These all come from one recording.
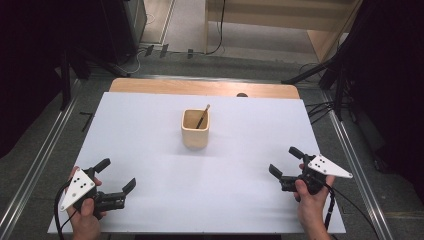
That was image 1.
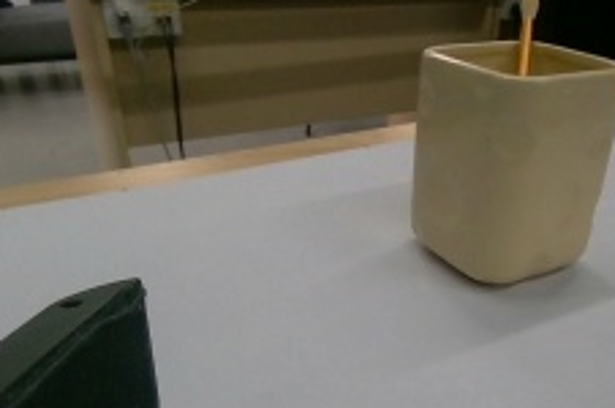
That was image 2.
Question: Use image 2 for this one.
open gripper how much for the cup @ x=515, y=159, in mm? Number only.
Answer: 100

